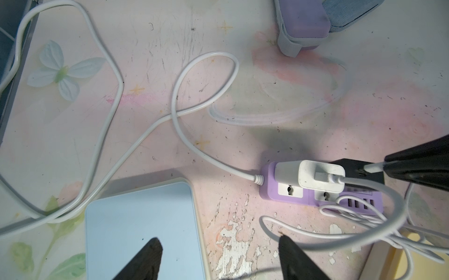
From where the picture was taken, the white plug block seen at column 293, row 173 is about 15.8 cm away.
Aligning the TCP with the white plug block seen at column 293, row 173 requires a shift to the right.
